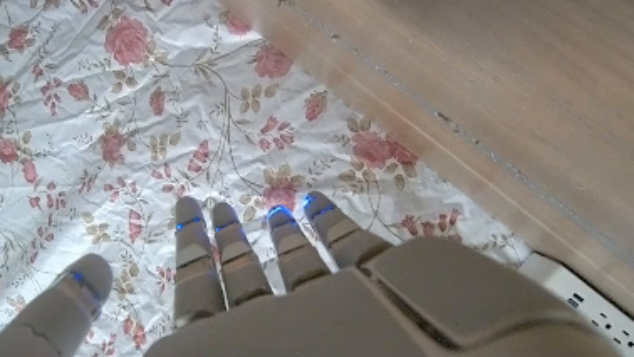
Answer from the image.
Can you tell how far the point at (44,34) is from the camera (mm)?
651 millimeters, roughly.
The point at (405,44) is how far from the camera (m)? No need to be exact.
0.27 meters.
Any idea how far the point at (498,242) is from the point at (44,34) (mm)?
Close to 859 millimeters.
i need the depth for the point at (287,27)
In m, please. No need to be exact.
Close to 0.44 meters.
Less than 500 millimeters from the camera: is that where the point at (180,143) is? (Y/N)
N
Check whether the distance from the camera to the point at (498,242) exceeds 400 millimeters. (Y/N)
Y
